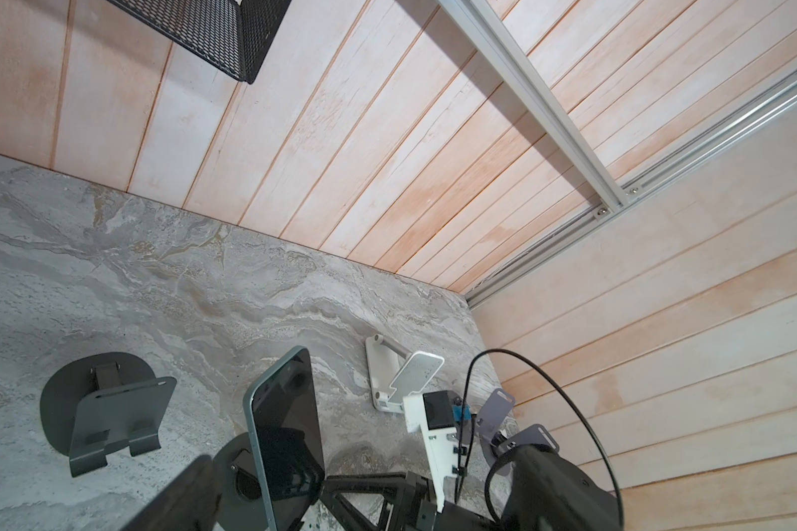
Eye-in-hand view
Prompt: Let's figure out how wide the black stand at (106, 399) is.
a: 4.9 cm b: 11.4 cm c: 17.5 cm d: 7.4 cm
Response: b

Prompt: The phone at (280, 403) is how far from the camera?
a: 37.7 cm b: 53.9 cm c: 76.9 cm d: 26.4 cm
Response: d

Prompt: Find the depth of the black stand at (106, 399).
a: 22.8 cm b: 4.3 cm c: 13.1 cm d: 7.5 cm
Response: a

